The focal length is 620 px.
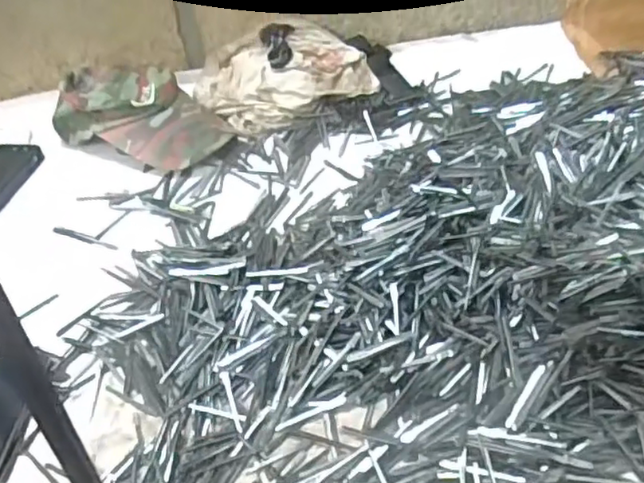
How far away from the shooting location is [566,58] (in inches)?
42.31

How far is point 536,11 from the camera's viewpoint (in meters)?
1.163

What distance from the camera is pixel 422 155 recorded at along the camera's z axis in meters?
0.745

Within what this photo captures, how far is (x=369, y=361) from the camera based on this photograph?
0.604m

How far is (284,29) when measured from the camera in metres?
1.072

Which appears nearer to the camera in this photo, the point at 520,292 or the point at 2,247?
the point at 520,292

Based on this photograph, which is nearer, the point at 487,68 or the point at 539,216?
the point at 539,216

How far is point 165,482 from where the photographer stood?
0.534m

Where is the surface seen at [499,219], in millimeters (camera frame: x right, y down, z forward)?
(178, -22, 627)

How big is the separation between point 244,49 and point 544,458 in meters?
0.826

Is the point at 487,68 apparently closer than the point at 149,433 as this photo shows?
No

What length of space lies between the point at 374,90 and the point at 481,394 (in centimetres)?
59.8

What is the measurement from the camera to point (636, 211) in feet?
1.923

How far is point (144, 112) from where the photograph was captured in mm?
935

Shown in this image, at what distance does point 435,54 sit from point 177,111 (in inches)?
18.74

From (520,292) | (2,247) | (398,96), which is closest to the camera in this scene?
(520,292)

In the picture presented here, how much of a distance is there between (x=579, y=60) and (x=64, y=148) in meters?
0.862

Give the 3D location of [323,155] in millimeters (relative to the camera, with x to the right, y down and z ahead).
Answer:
(2, -125, 911)

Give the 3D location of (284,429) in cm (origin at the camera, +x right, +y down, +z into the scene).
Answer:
(-3.4, 17.1, 56.8)

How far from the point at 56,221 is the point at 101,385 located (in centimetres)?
31.2

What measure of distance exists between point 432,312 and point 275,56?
23.46 inches

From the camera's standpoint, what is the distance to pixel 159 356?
64.4 cm

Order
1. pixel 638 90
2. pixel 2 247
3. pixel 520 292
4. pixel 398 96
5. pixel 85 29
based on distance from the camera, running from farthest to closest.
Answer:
pixel 85 29, pixel 398 96, pixel 2 247, pixel 638 90, pixel 520 292
